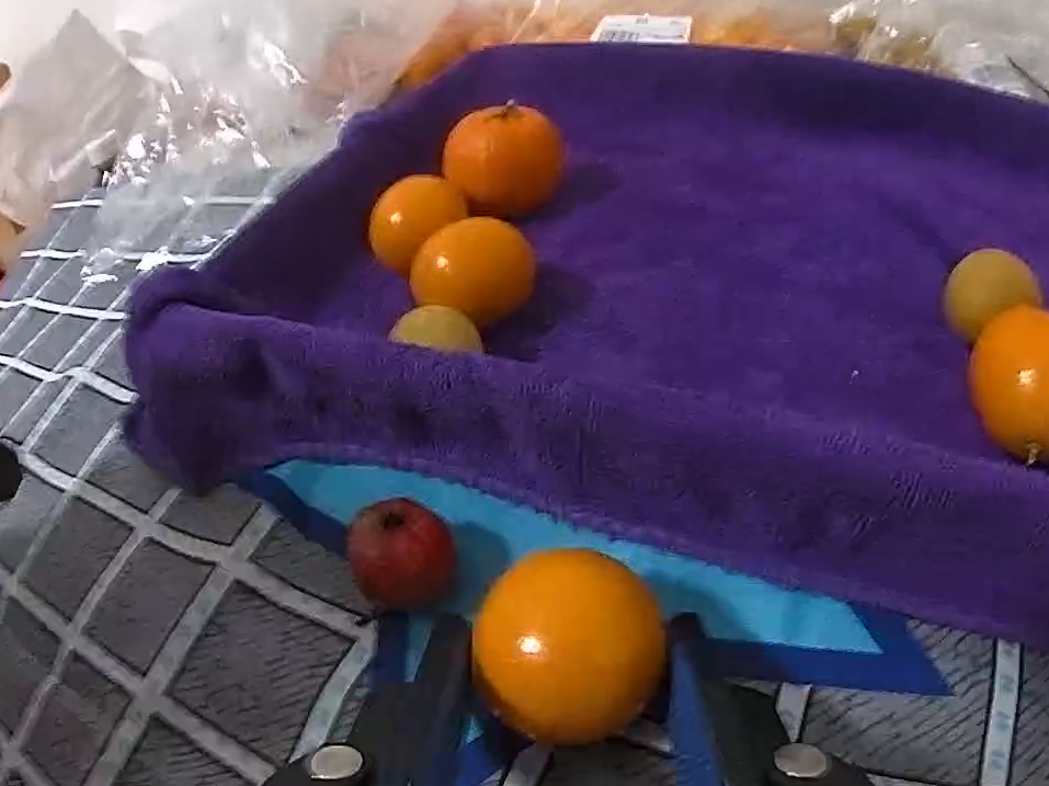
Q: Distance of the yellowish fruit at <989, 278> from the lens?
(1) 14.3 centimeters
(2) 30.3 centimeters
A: 1
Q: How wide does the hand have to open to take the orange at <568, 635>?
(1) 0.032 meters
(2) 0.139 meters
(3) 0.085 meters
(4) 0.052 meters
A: 1
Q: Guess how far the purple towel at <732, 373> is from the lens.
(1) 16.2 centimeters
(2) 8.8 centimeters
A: 1
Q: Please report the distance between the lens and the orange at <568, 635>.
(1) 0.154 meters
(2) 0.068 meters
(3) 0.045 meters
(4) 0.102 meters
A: 4
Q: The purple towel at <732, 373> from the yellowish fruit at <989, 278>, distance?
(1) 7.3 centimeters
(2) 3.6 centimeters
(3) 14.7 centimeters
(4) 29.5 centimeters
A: 1
